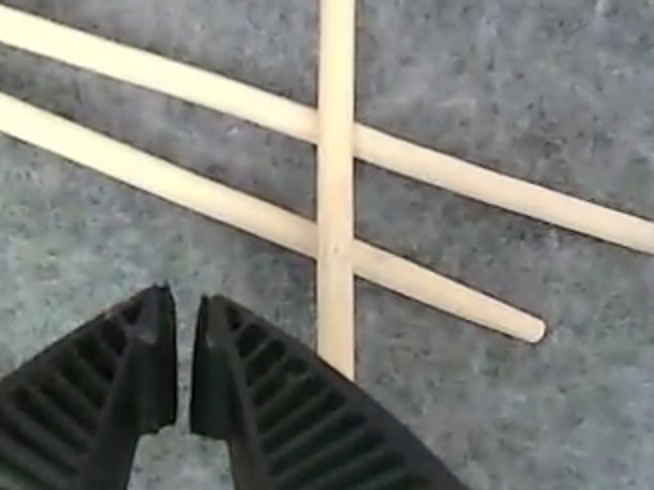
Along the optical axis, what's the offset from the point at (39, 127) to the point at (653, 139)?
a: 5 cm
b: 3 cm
b: 3 cm
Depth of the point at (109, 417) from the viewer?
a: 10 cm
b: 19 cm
a: 10 cm
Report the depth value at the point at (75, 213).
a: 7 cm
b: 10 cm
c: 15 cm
c: 15 cm
